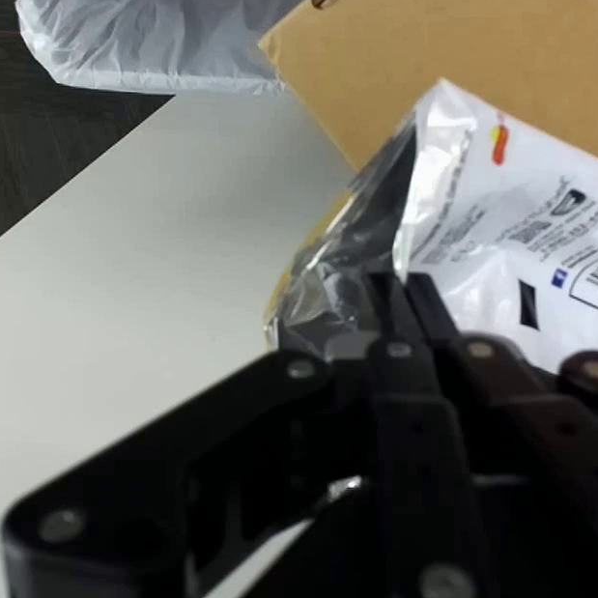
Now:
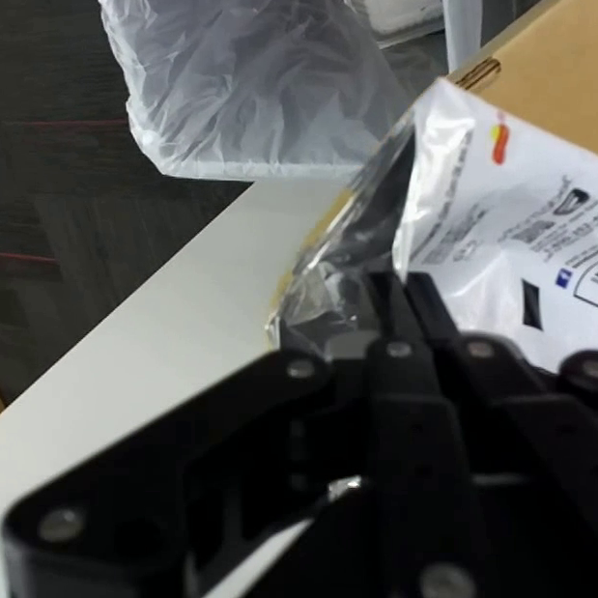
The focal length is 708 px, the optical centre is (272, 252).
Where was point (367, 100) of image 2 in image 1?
[271, 13]
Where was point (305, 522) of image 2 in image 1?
on the gripper
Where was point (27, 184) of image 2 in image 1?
out of view
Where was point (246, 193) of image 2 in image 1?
[158, 112]
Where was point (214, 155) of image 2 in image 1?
[111, 63]
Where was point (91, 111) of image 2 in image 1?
out of view
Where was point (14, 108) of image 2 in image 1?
out of view
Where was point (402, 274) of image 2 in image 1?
moved
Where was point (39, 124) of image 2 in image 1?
out of view
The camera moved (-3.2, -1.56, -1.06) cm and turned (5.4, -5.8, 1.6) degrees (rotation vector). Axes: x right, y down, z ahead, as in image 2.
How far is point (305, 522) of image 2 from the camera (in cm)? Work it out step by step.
Match in image 1: it moves with the camera, so can't triangulate
Depth by eye ~ 12.1 cm
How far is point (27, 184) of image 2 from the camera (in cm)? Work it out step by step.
Match in image 1: out of view, so can't triangulate
Depth by eye ~ 220.1 cm
